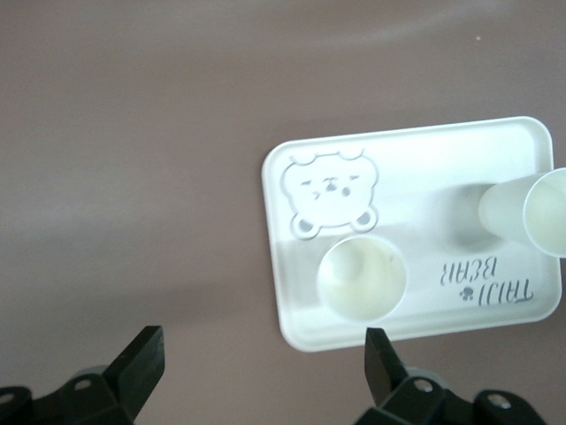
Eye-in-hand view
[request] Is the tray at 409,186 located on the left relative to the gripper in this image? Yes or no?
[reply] no
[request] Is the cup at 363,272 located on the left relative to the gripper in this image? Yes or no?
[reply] no
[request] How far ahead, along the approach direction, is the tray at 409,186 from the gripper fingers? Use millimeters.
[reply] approximately 211 millimeters
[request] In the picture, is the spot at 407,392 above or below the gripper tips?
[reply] below
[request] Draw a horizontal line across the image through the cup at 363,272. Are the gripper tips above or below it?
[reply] below
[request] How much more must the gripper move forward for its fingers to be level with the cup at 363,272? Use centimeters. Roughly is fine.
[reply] approximately 20 centimeters
